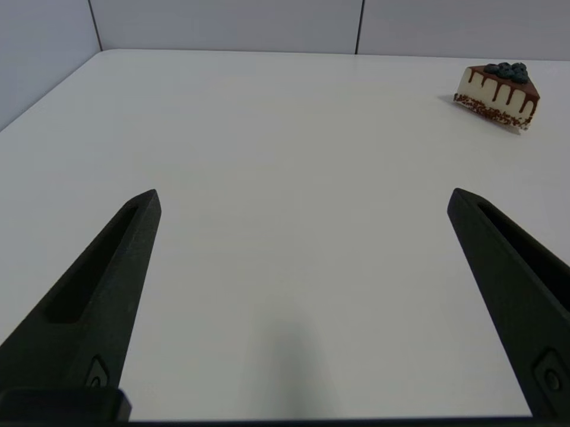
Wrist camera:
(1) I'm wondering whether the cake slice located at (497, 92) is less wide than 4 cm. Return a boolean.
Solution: False
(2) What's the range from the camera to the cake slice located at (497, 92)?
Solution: 41.3 cm
